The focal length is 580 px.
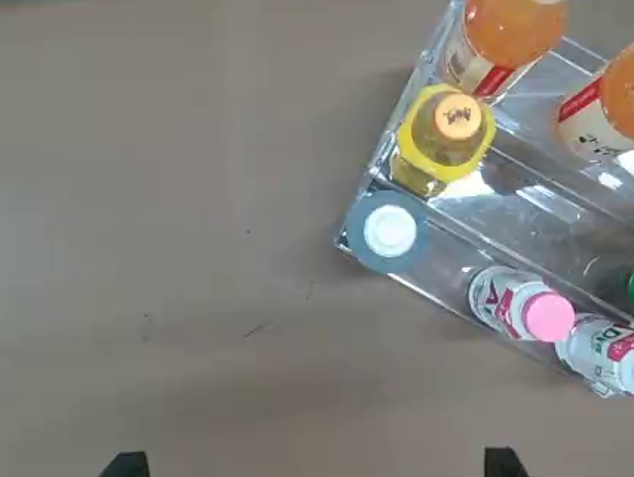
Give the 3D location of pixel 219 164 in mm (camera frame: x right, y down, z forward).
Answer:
(-111, -85, 668)

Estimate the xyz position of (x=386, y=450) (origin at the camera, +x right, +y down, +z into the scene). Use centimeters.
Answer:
(8.0, 24.3, 64.8)

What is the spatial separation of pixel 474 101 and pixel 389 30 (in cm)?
34.3

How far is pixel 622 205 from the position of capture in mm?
545

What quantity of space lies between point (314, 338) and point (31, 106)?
42.3cm

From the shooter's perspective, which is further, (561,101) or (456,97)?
(561,101)

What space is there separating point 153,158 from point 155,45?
129 millimetres

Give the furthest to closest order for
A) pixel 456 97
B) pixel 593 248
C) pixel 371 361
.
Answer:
pixel 371 361
pixel 593 248
pixel 456 97

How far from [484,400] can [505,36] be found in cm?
43.8

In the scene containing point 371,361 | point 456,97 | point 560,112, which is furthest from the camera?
point 371,361

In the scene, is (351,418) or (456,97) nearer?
(456,97)

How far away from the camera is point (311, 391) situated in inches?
25.84

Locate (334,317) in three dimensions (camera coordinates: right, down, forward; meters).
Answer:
(0.021, 0.090, 0.654)

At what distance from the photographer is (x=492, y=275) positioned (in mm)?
586

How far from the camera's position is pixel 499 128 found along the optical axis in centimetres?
46.1

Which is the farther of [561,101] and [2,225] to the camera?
[2,225]

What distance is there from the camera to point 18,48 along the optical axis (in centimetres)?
69.0

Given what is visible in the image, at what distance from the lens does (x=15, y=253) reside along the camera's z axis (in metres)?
0.689

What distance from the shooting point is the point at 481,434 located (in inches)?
25.12

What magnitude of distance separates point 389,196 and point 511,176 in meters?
0.201

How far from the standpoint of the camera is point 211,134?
669 millimetres

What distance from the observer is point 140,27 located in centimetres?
67.7

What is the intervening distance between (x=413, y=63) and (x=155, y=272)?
1.244 ft
